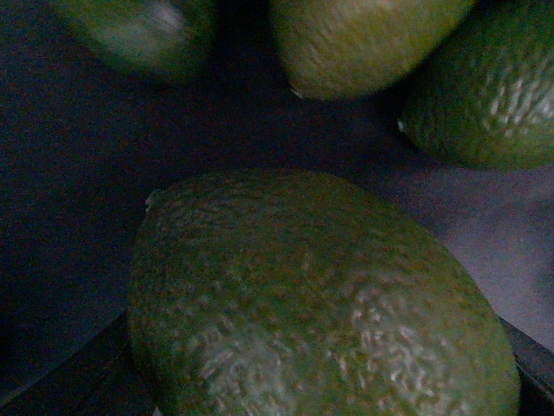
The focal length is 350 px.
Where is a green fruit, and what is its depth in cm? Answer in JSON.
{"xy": [287, 295], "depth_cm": 5.6}
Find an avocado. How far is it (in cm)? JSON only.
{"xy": [347, 48], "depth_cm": 10.4}
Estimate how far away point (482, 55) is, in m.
0.100
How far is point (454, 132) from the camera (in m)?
0.108
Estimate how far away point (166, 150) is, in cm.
16.0
